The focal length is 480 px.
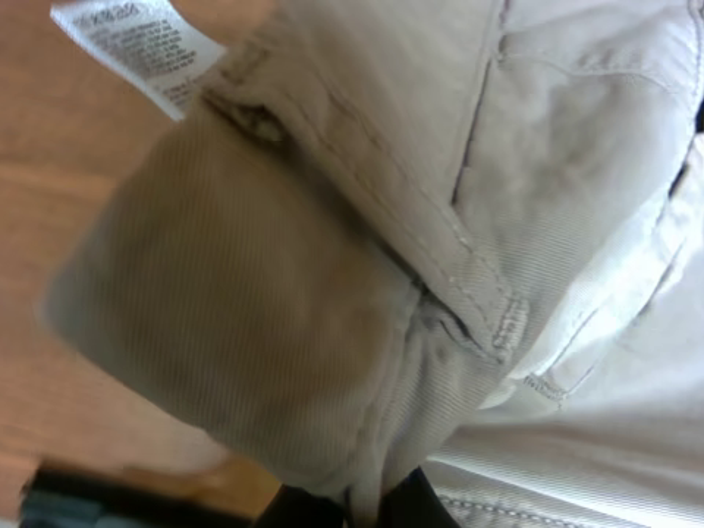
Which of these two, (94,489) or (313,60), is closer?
(313,60)

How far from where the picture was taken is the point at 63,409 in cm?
30.2

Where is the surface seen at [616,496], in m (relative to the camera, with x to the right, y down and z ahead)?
(0.118, 0.104, 0.209)

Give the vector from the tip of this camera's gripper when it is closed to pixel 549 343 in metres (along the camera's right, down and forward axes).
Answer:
(0.086, 0.001, 0.112)

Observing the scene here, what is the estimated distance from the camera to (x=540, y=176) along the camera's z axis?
0.21 metres

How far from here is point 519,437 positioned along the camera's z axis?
0.21 m

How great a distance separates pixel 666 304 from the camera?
214 millimetres

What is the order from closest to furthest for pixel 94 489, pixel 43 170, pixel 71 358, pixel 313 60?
pixel 313 60, pixel 43 170, pixel 71 358, pixel 94 489

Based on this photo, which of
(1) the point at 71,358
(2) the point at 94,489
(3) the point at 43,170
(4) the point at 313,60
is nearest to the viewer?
(4) the point at 313,60

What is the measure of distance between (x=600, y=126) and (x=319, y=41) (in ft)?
0.42

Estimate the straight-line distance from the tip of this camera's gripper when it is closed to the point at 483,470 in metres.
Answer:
0.14

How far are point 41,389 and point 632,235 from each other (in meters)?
0.34

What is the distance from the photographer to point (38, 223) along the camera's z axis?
0.26 m

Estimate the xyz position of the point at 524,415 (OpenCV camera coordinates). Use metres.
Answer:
(0.077, 0.068, 0.212)

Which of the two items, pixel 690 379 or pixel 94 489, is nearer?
pixel 690 379

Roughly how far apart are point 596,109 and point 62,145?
0.26 meters

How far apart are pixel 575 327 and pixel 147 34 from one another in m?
0.23

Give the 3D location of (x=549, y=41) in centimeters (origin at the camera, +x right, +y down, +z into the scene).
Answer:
(8.6, -9.7, 20.4)

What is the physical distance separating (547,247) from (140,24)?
21.1 cm

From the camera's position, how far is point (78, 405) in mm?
301

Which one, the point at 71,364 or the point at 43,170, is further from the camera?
the point at 71,364

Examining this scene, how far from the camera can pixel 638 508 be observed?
21.0 centimetres

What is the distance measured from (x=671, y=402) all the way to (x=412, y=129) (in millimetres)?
171

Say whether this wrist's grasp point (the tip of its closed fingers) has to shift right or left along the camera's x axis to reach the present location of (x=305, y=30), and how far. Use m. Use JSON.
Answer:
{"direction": "left", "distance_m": 0.021}

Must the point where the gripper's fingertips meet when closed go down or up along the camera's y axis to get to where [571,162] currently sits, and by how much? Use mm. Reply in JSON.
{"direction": "up", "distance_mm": 78}

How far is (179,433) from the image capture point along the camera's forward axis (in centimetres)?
30.5

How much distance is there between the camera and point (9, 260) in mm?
270
